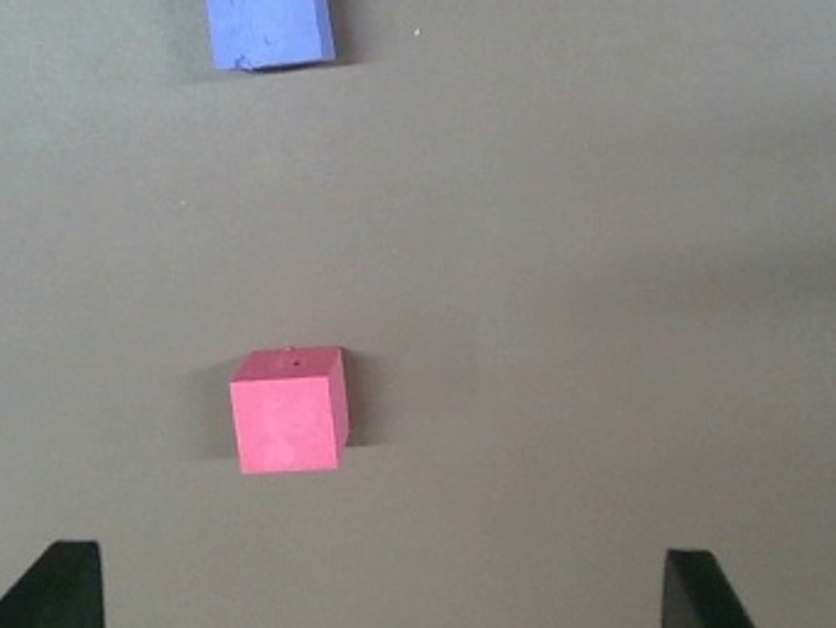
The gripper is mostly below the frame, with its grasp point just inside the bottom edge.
Relative to the gripper, the block at (285, 393) is on the left.
Only counting the approach direction, the block at (285, 393) is forward of the fingertip plane by 400mm.
